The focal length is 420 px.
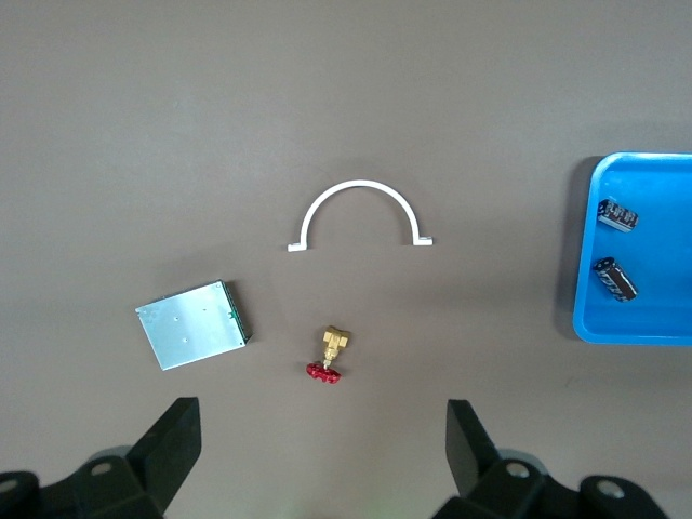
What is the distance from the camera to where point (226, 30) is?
1.795ft

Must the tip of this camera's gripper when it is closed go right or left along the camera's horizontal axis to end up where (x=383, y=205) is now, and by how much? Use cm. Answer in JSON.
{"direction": "right", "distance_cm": 5.8}

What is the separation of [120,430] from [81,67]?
541 millimetres

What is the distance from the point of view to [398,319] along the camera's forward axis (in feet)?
2.031

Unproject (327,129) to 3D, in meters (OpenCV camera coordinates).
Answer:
(-0.030, -0.183, 0.569)

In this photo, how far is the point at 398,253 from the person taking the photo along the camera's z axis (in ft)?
1.969

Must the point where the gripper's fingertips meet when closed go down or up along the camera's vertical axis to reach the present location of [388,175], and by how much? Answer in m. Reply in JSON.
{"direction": "up", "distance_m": 0.184}

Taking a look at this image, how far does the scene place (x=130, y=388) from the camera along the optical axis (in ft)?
2.127

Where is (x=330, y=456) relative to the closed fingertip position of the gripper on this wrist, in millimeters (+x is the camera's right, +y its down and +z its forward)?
(-20, 245, 500)

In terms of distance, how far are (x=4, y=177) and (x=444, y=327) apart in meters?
0.666

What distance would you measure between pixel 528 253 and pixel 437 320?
0.528 ft

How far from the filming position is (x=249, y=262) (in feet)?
1.991

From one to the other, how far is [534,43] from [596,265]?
1.026ft

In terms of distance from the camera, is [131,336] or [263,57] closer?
[263,57]

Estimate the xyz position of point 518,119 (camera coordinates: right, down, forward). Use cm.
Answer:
(22.8, -19.5, 56.2)

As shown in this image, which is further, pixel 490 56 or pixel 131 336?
pixel 131 336

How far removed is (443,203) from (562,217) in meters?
0.169

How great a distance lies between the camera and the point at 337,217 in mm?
592

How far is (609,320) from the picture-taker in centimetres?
60.5

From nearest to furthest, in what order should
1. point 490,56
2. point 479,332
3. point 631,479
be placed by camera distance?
point 490,56 → point 479,332 → point 631,479

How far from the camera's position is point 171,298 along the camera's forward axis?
58.2cm

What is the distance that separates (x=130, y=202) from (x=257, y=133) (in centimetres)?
20.9

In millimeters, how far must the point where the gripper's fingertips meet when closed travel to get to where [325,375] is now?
449

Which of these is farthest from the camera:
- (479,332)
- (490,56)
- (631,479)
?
(631,479)

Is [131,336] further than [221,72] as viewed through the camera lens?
Yes

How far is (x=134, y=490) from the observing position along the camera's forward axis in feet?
0.302

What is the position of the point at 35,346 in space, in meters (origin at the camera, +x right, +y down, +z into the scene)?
(-0.482, 0.126, 0.637)
